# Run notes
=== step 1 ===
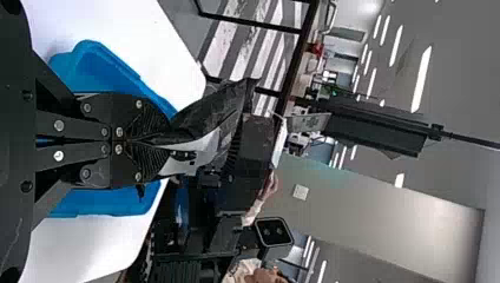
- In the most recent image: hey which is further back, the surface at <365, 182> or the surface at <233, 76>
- The surface at <233, 76>
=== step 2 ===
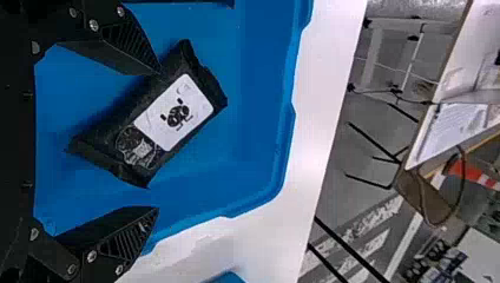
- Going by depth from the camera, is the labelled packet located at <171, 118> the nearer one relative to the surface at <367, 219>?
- Yes
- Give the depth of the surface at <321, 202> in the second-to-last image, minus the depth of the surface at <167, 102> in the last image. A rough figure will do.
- 217cm
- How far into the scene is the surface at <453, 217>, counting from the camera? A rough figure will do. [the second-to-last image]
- 218cm
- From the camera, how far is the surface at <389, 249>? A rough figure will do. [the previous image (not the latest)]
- 222cm
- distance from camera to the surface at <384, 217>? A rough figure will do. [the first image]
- 229cm
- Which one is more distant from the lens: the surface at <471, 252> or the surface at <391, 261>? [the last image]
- The surface at <471, 252>
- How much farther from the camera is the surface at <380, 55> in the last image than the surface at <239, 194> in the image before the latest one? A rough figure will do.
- 156cm
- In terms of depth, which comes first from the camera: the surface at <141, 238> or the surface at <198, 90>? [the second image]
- The surface at <141, 238>
